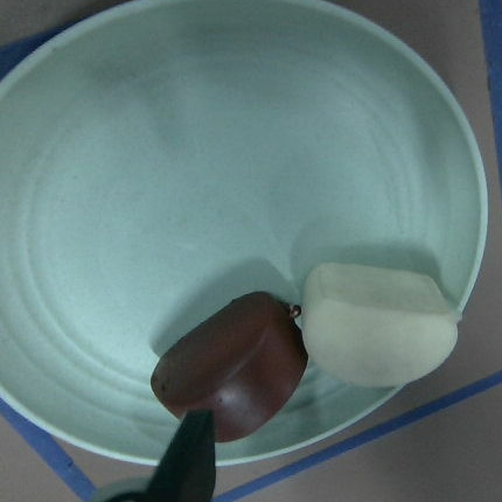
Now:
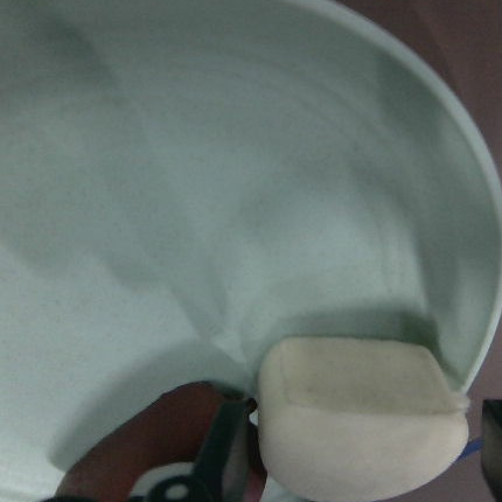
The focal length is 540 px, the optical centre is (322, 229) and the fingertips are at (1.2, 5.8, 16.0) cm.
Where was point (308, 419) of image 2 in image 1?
[337, 309]
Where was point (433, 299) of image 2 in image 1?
[434, 240]
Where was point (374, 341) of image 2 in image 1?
[389, 269]
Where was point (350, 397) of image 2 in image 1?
[369, 297]
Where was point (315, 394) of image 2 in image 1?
[343, 293]
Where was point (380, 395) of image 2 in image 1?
[391, 298]
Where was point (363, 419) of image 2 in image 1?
[377, 312]
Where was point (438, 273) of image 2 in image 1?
[437, 219]
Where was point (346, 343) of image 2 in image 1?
[368, 269]
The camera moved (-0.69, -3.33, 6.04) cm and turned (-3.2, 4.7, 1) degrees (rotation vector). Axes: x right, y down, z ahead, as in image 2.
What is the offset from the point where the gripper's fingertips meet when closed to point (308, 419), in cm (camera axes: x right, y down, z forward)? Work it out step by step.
In image 1: (337, 309)
Lens distortion: small
Without the rotation = (337, 309) rotated by (3.2, -4.7, -1) degrees = (294, 279)
Shift in y = 279 - 419 = -140 px
Pixels from centre = 279 - 229 = 50 px
Depth = (focal length * move down - pixels from centre * move ahead) / shift = (540 * (-3.33) - 50 * 6.04) / (-140) = (-1798.2 - 302) / (-140) = -2100.2 / (-140) = 15.0 cm
Right of the camera = (x - centre x) * depth / focal length = (308 - 322) * 15.0 / 540 = -0.4 cm
Down from the camera = (y - centre y) * depth / focal length = (419 - 229) * 15.0 / 540 = 5.3 cm
From the fingertips = (right, down, depth) - fingertips = (-0.4, 5.3, 15.0) - (1.2, 5.8, 16.0) = (-1.6, -0.5, -1.0) cm
Between the fingers? yes
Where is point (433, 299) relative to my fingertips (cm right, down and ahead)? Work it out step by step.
In image 1: (434, 240)
Lens distortion: small
Without the rotation = (434, 240) rotated by (3.2, -4.7, -1) degrees = (388, 208)
Shift in y = 208 - 299 = -91 px
Pixels from centre = 208 - 229 = -21 px
Depth = (focal length * move down - pixels from centre * move ahead) / shift = (540 * (-3.33) - (-21) * 6.04) / (-91) = (-1798.2 - (-126.84)) / (-91) = -1671.36 / (-91) = 18.4 cm
Right of the camera = (x - centre x) * depth / focal length = (433 - 322) * 18.4 / 540 = 3.8 cm
Down from the camera = (y - centre y) * depth / focal length = (299 - 229) * 18.4 / 540 = 2.4 cm
From the fingertips = (right, down, depth) - fingertips = (3.8, 2.4, 18.4) - (1.2, 5.8, 16.0) = (2.6, -3.4, 2.4) cm
Between the fingers? no
